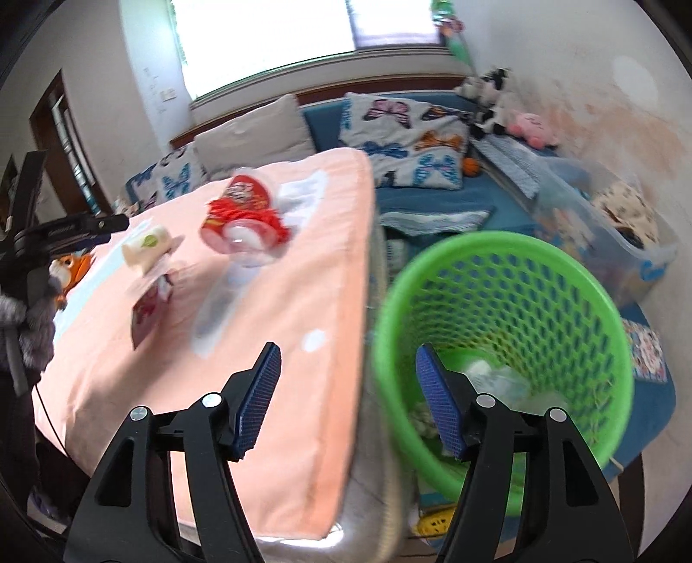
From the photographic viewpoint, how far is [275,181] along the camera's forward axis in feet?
1.69

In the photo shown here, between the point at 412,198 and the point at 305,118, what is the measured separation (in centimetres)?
66.2

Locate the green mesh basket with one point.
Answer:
(562,276)

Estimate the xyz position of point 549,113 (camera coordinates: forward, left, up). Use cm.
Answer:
(68.4, -81.1, 66.9)

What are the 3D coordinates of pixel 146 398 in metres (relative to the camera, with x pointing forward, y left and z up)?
(0.198, 0.211, -0.124)

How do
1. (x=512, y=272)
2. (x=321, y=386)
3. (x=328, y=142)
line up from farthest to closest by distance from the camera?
(x=328, y=142) → (x=512, y=272) → (x=321, y=386)

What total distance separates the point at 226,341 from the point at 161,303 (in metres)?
0.10

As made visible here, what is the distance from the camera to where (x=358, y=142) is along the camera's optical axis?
108.0cm

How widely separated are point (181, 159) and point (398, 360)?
4.951ft

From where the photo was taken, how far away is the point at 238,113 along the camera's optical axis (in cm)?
138.1

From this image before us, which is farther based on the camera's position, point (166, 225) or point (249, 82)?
point (249, 82)

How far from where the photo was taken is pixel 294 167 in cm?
55.1

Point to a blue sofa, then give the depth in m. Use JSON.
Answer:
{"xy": [328, 125], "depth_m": 1.121}

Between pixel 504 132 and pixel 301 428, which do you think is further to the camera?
pixel 504 132

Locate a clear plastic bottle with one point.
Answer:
(250, 240)

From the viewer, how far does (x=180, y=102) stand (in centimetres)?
140.2

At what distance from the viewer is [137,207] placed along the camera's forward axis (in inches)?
52.11

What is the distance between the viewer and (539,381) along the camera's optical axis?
289mm

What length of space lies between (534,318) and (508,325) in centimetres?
4.6

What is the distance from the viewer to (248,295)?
28.3cm
